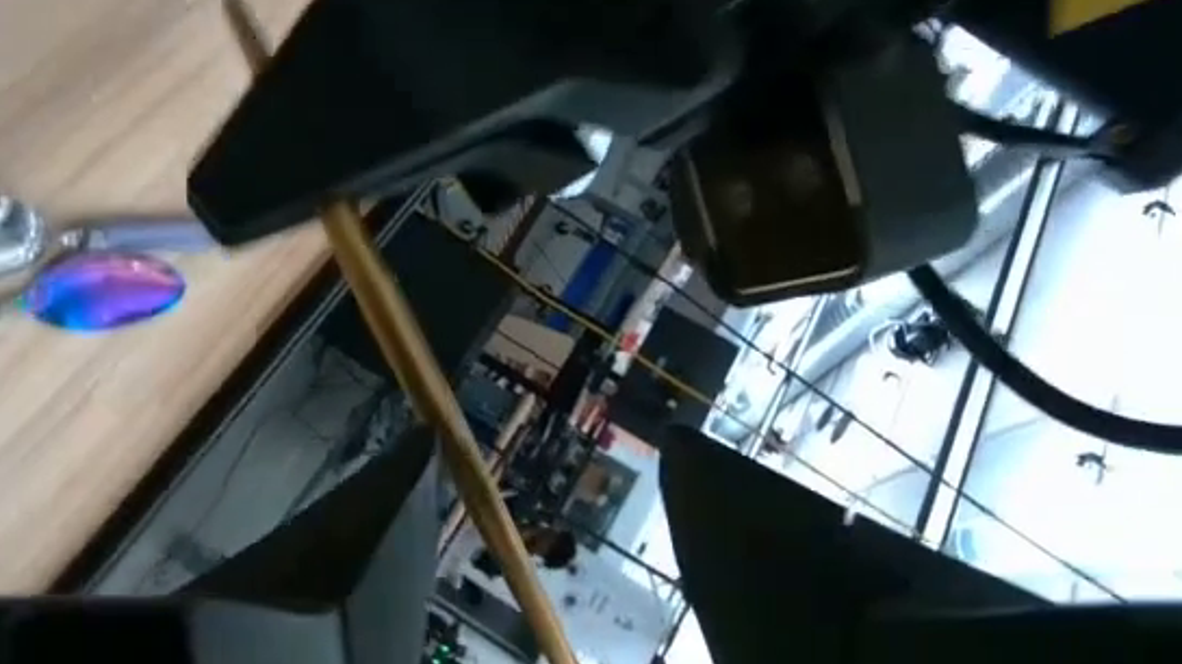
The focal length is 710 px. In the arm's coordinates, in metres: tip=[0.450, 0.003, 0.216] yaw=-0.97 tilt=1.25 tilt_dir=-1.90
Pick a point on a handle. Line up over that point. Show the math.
Handle: pixel (424, 402)
Where the gripper would land: (422, 372)
Gap right in the picture ≈ -0.004 m
Gap up in the picture ≈ -0.002 m
Picture right, in the arm's axes = (cos(yaw), sin(yaw)) = (cos(-0.97), sin(-0.97)) = (0.565, -0.825)
Picture up, in the arm's axes = (-sin(yaw), cos(yaw)) = (0.825, 0.565)
Move = gap right · picture right + gap up · picture up = -0.004 · (0.565, -0.825) + (-0.002) · (0.825, 0.565) = (-0.004, 0.002) m
New position = tip + move = (0.450, 0.003) + (-0.004, 0.002) = (0.446, 0.005) m
Distance to move = √((-0.004)² + 0.002²) = 0.004 m
Lined up before the move (within 0.02 m)? 0.004 < 0.02, so yes
